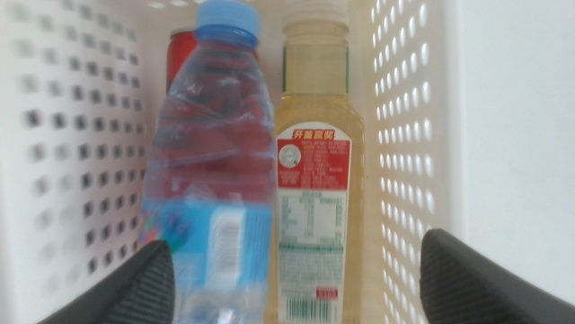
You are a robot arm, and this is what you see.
> vertical distance from gripper axis to the red cola can at pixel (184, 54) (tool frame)?
Approximately 4.3 centimetres up.
> how do i move the hand so it points straight at the dustbin at pixel (409, 135), left/right and up/down
Move the gripper 6.1 centimetres right and 0.3 centimetres up.
> the yellow tea bottle at pixel (316, 180) less than 14 centimetres from the end effector fingertips
Yes
> How far ahead along the tool axis is the red cola can at pixel (184, 54) from the TCP?
Something like 12.8 centimetres.
